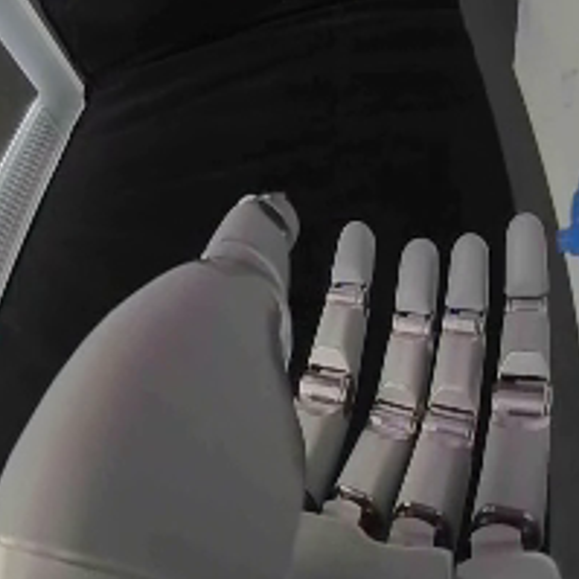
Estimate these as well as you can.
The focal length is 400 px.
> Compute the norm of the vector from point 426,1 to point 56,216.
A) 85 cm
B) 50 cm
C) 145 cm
C
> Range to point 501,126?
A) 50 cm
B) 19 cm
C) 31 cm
A
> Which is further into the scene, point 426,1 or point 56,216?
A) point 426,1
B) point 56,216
B
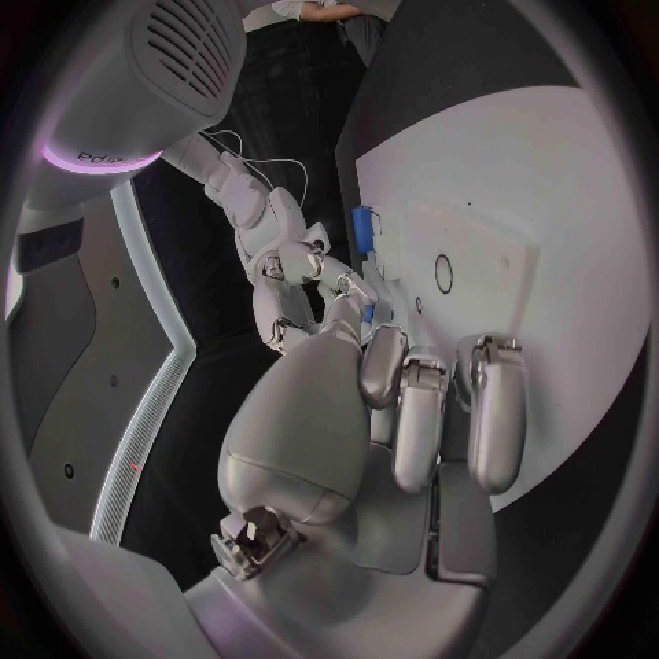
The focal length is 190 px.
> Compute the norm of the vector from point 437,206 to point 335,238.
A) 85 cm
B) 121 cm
B
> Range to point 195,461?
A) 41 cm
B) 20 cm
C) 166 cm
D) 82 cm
D
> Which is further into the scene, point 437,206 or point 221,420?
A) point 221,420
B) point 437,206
A
